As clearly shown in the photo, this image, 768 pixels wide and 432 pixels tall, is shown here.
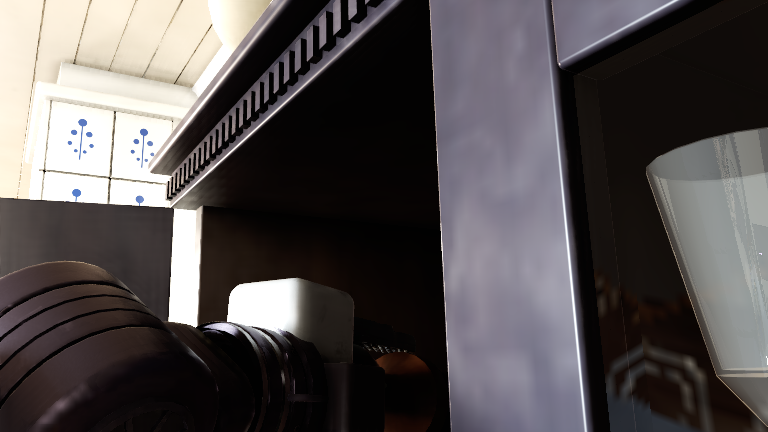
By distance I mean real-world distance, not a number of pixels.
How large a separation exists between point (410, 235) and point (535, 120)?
47.7 centimetres

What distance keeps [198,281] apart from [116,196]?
1.777m

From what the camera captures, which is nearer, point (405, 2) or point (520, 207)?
point (520, 207)

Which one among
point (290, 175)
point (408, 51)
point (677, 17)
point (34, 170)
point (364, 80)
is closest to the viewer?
point (677, 17)

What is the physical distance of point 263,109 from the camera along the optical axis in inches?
13.69

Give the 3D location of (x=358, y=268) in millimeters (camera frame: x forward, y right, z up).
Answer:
(602, -25, -52)

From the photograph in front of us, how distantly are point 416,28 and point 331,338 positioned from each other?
15.1 centimetres

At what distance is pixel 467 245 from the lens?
18.9cm

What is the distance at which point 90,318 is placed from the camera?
0.192 meters

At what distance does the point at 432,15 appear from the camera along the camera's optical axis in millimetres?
217

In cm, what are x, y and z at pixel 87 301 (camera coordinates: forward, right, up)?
(20.0, -9.7, -2.8)

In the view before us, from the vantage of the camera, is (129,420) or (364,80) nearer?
(129,420)

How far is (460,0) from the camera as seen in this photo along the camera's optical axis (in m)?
0.204

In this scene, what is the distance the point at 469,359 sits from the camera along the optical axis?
183mm

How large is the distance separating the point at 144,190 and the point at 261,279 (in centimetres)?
179.1

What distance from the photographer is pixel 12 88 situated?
2.349 meters

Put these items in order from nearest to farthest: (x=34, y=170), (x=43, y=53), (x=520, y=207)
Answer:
(x=520, y=207), (x=43, y=53), (x=34, y=170)

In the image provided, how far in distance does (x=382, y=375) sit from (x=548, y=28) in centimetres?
18.9

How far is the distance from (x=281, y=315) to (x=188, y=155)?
0.858 ft

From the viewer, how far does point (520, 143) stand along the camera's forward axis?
173mm

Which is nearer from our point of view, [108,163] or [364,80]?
[364,80]

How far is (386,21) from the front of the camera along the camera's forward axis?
9.80 inches

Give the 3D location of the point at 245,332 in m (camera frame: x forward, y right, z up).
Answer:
(0.259, -0.059, -0.049)
